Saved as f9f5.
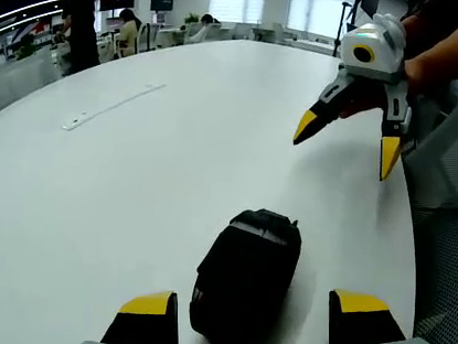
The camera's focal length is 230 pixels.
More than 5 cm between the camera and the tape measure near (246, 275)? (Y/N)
Y.

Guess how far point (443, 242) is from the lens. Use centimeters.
18.3

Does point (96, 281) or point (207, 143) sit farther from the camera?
point (207, 143)

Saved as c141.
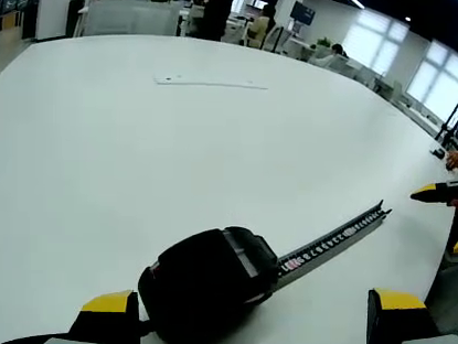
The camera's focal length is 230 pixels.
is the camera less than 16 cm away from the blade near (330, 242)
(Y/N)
N.

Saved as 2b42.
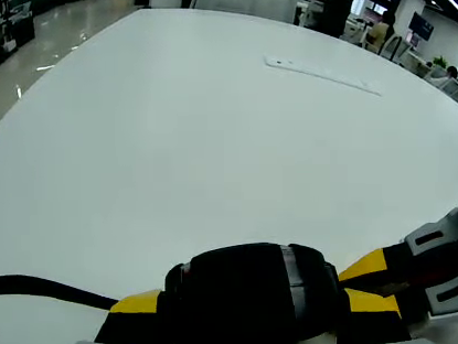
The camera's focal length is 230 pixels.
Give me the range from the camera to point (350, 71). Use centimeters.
50.3

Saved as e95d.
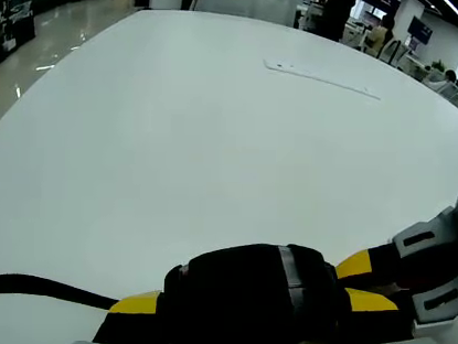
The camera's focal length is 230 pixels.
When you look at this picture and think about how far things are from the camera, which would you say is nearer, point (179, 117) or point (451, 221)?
point (451, 221)

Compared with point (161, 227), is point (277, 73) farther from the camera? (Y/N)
Y.

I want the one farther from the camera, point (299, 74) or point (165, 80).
point (299, 74)

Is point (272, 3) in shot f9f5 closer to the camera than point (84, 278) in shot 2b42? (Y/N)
N.

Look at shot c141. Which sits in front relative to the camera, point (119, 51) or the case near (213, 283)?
case near (213, 283)

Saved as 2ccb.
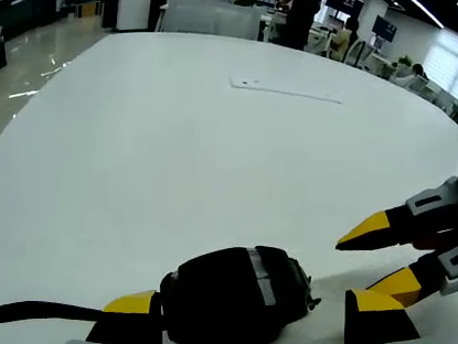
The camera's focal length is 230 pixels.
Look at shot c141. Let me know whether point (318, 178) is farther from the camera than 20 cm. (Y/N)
Y.

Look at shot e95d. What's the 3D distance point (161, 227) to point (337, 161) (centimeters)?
20.3

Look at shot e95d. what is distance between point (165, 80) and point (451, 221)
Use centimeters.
37.7

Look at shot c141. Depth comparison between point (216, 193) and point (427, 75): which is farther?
point (427, 75)

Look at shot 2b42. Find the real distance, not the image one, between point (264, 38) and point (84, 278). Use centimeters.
63.8

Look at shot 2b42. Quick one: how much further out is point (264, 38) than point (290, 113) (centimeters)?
25.9

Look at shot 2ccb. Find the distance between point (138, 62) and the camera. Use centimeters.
49.9

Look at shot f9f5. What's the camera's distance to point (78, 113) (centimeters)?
43.6

